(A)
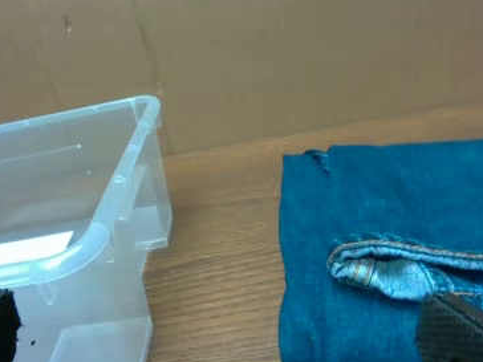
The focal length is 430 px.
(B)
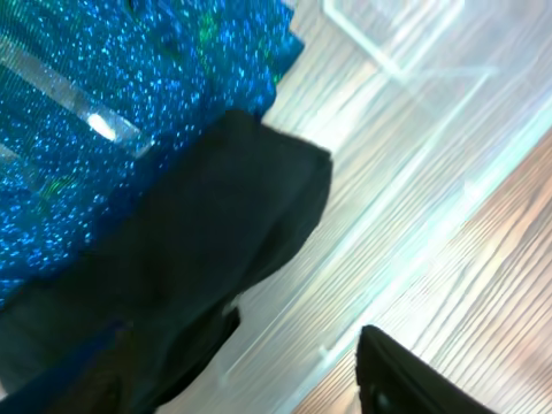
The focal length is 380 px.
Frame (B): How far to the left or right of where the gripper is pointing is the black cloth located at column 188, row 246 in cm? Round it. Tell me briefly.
Best guess: 3 centimetres left.
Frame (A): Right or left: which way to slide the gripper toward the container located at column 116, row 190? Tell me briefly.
The container located at column 116, row 190? left.
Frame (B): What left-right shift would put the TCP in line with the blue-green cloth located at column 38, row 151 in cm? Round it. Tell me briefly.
Just about 11 centimetres left.
